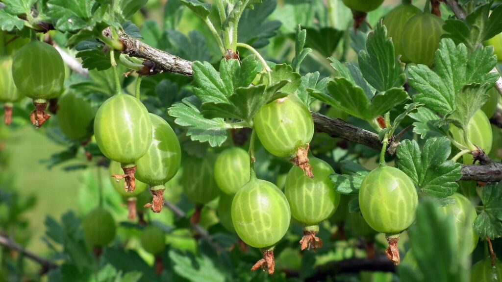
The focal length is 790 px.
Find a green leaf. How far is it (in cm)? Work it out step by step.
Position in the image: (380, 61)
Endpoints: (376, 24), (387, 89)
Size in the image = √((387 - 376)² + (89 - 24)²) = 66 px
Actual size ≈ 2.0 cm
Distance from the camera = focal length × actual size / size in the image = 790 × 2.0 / 66 = 23.9 cm
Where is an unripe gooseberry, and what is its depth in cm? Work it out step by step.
Position in the image: (99, 227)
Endpoints: (99, 207), (99, 246)
Size in the image = 246 - 207 = 39 px
Actual size ≈ 1.8 cm
Distance from the camera = focal length × actual size / size in the image = 790 × 1.8 / 39 = 36.5 cm
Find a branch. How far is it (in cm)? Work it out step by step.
Position in the image: (153, 56)
Endpoints: (103, 33), (190, 73)
Size in the image = √((190 - 103)² + (73 - 33)²) = 96 px
Actual size ≈ 2.9 cm
Distance from the camera = focal length × actual size / size in the image = 790 × 2.9 / 96 = 23.9 cm
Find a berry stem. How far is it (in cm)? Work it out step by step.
Position in the image: (115, 73)
Endpoints: (111, 48), (119, 94)
Size in the image = √((119 - 111)² + (94 - 48)²) = 47 px
Actual size ≈ 1.4 cm
Distance from the camera = focal length × actual size / size in the image = 790 × 1.4 / 47 = 23.5 cm
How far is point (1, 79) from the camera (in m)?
0.30
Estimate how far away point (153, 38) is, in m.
0.37
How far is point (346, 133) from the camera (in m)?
0.24
